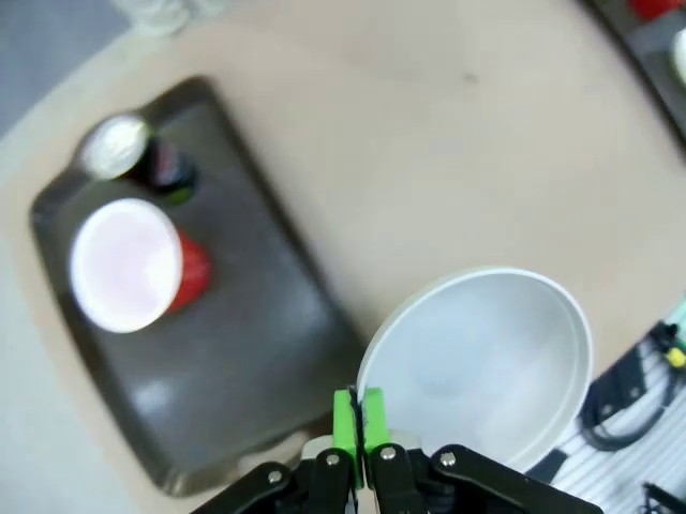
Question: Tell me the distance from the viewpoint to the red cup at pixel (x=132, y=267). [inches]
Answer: 10.4 inches.

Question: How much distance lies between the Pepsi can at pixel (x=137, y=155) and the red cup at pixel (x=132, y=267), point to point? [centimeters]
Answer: 8.4 centimeters.

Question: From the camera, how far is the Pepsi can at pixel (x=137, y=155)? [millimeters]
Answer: 257 millimeters.

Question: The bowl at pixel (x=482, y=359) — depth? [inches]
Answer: 6.4 inches.

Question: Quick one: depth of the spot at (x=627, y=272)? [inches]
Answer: 13.6 inches.

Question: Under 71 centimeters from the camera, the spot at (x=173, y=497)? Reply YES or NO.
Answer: YES.

